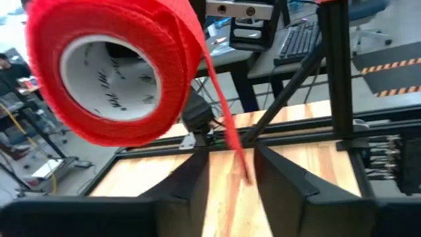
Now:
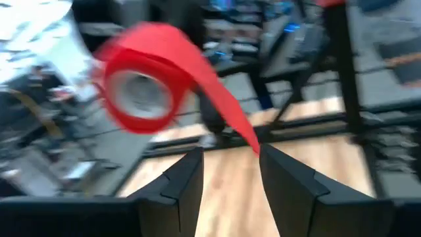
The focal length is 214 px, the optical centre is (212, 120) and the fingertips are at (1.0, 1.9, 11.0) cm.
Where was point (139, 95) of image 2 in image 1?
[107, 83]
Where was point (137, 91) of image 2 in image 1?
[103, 77]
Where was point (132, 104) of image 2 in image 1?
[104, 99]
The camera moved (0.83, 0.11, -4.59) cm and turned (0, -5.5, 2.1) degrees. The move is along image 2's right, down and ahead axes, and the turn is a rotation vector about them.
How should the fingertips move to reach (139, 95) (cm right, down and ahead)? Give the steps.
Same point in image 1: (107, 83)
Lens distortion: small
With the camera's turn undone = (107, 83) rotated by (0, 5.5, -2.1) degrees = (130, 88)
Shift in x = 130 - 139 = -9 px, too small to triangulate
Estimated depth ~ 12.1 cm
Right of the camera = (x - centre x) * depth / focal length = (139 - 212) * 12.1 / 214 = -4.1 cm
Down from the camera = (y - centre y) * depth / focal length = (95 - 120) * 12.1 / 214 = -1.4 cm
From the fingertips = (right, down, depth) - fingertips = (-4.1, -1.4, 12.1) - (1.0, 1.9, 11.0) = (-5.1, -3.3, 1.1) cm
Between the fingers? no
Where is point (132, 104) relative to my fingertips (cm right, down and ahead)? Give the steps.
Same point in image 1: (104, 99)
Lens distortion: small
With the camera's turn undone = (104, 99) rotated by (0, 5.5, -2.1) degrees = (128, 103)
Shift in x = 128 - 132 = -4 px, too small to triangulate
Estimated depth ~ 12.0 cm
Right of the camera = (x - centre x) * depth / focal length = (132 - 212) * 12.0 / 214 = -4.5 cm
Down from the camera = (y - centre y) * depth / focal length = (104 - 120) * 12.0 / 214 = -0.9 cm
From the fingertips = (right, down, depth) - fingertips = (-4.5, -0.9, 12.0) - (1.0, 1.9, 11.0) = (-5.5, -2.8, 1.0) cm
Between the fingers? no
